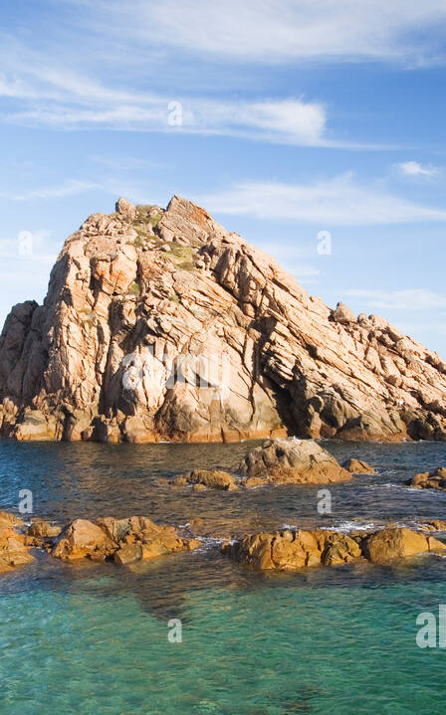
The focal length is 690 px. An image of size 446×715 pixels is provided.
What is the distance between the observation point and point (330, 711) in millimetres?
14418

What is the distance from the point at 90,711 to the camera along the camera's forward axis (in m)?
14.4

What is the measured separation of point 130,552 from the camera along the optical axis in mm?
27287

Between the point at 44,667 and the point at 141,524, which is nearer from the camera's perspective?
the point at 44,667

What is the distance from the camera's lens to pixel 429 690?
15618mm

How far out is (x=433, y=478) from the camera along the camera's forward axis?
4592cm

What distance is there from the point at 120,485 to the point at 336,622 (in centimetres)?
2906

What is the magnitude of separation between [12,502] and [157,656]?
25.6 metres

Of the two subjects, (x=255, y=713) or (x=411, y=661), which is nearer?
(x=255, y=713)

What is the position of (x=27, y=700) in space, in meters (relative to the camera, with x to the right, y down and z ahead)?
(-4.46, 7.88, 14.93)

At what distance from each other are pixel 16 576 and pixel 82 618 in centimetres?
569

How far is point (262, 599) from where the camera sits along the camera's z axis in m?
22.3

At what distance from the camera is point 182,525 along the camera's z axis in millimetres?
33762

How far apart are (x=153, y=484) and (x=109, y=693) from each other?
32.1 metres

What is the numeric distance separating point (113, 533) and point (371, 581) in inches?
433

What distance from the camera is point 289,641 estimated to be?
18.5 metres

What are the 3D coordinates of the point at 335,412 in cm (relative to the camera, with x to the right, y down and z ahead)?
(1274, 665, 7985)

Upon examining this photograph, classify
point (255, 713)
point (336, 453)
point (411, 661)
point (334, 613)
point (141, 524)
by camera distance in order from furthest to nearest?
point (336, 453)
point (141, 524)
point (334, 613)
point (411, 661)
point (255, 713)

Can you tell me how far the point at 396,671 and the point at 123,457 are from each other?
165ft

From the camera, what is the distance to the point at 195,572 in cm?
2541

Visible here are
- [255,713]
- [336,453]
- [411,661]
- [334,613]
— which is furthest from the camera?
[336,453]

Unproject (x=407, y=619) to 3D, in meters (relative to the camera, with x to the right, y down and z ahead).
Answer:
(5.45, 7.83, 20.32)
